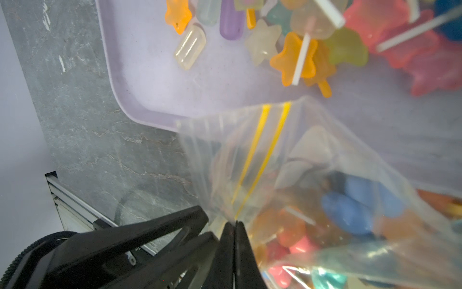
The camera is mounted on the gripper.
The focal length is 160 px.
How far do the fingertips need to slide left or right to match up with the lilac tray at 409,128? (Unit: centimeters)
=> 8.2 centimetres to the right.
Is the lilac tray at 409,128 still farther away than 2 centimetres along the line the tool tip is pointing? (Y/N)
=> N.
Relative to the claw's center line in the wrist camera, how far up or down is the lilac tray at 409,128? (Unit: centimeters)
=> 5.9 centimetres up.
